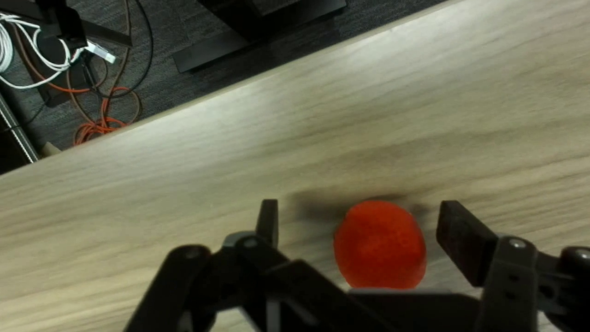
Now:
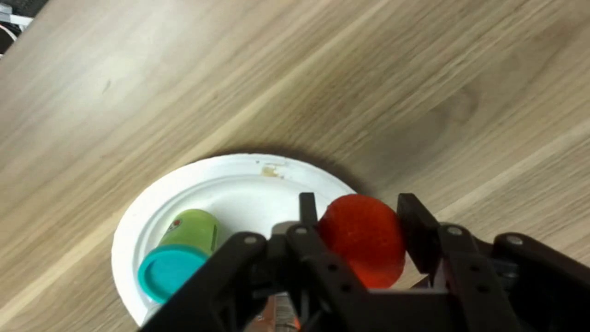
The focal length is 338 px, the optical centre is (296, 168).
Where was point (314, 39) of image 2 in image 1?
hidden
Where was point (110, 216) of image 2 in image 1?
out of view
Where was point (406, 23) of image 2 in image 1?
hidden
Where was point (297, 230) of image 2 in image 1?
on the gripper
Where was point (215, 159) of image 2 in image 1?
out of view
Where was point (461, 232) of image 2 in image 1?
on the gripper
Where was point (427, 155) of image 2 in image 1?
out of view
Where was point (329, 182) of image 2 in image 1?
out of view
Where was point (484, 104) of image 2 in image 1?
out of view
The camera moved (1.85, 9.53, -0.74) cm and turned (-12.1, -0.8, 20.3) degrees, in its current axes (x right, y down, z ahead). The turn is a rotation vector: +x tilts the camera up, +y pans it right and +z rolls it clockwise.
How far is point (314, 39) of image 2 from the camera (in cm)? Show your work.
In image 1: hidden, so can't triangulate
Depth ≈ 21.2 cm
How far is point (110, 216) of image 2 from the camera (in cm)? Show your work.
In image 1: out of view, so can't triangulate
Depth ≈ 26.5 cm
